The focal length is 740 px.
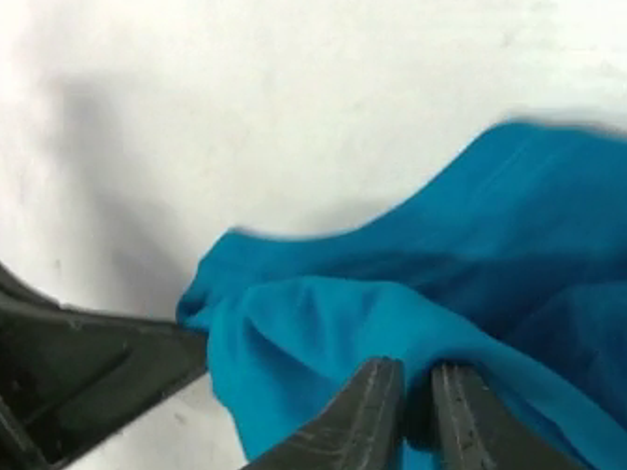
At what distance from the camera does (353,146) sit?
0.742ft

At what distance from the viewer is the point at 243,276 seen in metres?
0.275

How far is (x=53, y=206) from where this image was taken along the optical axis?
42.0 cm

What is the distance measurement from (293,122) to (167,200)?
0.098 meters

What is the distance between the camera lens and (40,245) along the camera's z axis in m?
0.454

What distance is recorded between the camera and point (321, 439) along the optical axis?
3.71 inches

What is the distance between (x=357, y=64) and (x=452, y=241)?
0.196ft

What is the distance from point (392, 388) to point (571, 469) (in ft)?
0.140

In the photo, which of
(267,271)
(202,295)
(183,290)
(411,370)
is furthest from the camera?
(183,290)

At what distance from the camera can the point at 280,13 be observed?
0.763 feet

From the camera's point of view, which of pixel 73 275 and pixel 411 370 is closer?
pixel 411 370

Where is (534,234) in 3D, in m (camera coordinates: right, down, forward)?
(0.054, 0.000, 0.174)

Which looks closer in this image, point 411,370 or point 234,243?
point 411,370

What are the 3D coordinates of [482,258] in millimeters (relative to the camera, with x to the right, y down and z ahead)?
(43, 6, 185)

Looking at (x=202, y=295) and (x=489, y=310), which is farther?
(x=202, y=295)

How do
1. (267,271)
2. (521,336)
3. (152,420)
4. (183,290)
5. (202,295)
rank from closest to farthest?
(521,336)
(267,271)
(202,295)
(183,290)
(152,420)

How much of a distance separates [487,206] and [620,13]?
0.056 m

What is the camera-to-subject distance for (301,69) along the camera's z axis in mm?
233

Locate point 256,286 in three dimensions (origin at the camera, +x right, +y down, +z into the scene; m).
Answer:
(-0.018, 0.017, 0.245)

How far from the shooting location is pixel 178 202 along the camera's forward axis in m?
0.316

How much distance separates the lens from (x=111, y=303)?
0.404 meters

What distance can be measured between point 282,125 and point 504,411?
0.163 m

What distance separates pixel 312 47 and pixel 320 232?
61 mm
